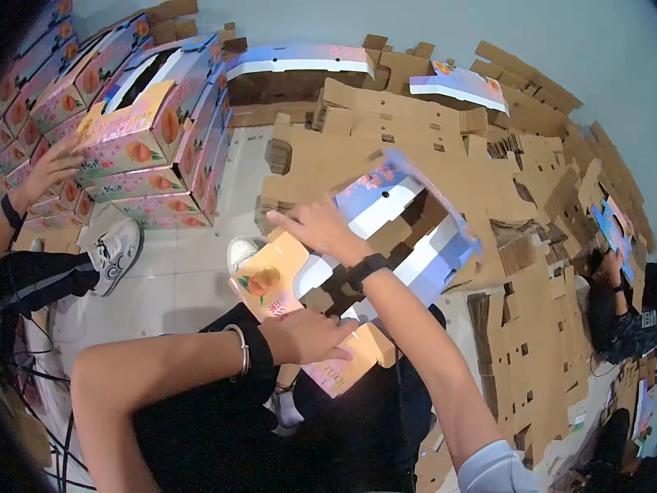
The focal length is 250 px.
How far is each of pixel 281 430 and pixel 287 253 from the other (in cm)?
38.2

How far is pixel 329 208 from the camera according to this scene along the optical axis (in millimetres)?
391

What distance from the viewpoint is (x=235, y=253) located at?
56.4cm

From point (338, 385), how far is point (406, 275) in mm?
218

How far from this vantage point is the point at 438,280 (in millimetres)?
422

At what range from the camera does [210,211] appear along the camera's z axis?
24.09 inches

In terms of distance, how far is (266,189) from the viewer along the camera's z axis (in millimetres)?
549

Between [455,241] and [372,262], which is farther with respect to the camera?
[455,241]

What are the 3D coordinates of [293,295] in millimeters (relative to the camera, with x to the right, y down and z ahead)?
(-52, 73, 369)

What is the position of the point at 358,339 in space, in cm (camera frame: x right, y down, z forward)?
(4.3, 13.9, 35.8)

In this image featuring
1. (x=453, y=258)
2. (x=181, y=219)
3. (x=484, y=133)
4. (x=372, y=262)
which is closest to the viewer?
(x=372, y=262)

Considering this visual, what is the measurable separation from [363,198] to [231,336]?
31.8 centimetres

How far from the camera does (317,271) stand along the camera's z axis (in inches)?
15.31

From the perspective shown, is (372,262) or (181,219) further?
(181,219)

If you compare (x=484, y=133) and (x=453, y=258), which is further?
(x=484, y=133)

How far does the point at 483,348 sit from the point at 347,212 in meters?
0.543

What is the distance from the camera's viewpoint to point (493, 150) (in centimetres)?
89.8

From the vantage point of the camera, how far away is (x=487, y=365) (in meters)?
0.541

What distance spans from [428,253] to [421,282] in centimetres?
5.4

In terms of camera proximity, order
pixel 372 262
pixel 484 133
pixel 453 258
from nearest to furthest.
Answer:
1. pixel 372 262
2. pixel 453 258
3. pixel 484 133

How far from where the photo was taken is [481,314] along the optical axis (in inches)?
22.83

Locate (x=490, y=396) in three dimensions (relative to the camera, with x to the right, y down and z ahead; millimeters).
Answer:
(448, 433, 510)

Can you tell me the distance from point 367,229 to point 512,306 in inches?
22.38
